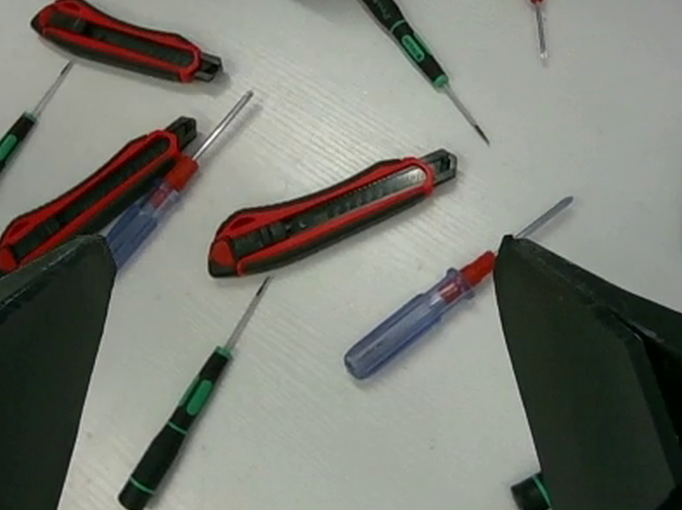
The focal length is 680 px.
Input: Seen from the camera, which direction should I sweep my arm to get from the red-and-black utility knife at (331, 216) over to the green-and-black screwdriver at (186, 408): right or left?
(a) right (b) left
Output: (b)
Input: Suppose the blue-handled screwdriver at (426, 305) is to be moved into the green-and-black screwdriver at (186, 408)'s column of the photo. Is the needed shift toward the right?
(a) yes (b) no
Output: (b)
